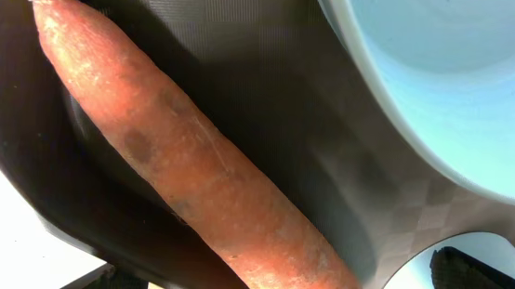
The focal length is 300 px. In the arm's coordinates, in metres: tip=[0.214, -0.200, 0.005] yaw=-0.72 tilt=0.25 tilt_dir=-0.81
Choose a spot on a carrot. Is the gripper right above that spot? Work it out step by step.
Carrot: pixel (212, 186)
Spot straight below the gripper: (287, 266)
Gap right in the picture ≈ -0.020 m
Gap up in the picture ≈ 0.033 m
Picture right, in the arm's axes = (cos(yaw), sin(yaw)) = (cos(-0.72), sin(-0.72)) = (0.752, -0.659)
Picture up, in the arm's axes = (-sin(yaw), cos(yaw)) = (0.659, 0.752)
Move = gap right · picture right + gap up · picture up = -0.020 · (0.752, -0.659) + 0.033 · (0.659, 0.752) = (0.007, 0.038) m
New position = tip + move = (0.214, -0.200) + (0.007, 0.038) = (0.221, -0.162) m
Length of the move = √(0.007² + 0.038²) = 0.039 m
Lined up (within 0.02 m)? 0.039 ≥ 0.02, so no
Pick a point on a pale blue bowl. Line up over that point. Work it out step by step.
Pale blue bowl: pixel (468, 57)
Spot straight below the gripper: (287, 266)
Gap right in the picture ≈ 0.058 m
Gap up in the picture ≈ 0.059 m
Picture right, in the arm's axes = (cos(yaw), sin(yaw)) = (cos(-0.72), sin(-0.72)) = (0.752, -0.659)
Picture up, in the arm's axes = (-sin(yaw), cos(yaw)) = (0.659, 0.752)
Move = gap right · picture right + gap up · picture up = 0.058 · (0.752, -0.659) + 0.059 · (0.659, 0.752) = (0.082, 0.006) m
New position = tip + move = (0.214, -0.200) + (0.082, 0.006) = (0.296, -0.194) m
Length of the move = √(0.082² + 0.006²) = 0.082 m
Lined up to begin with (within 0.02 m)? 0.082 ≥ 0.02, so no
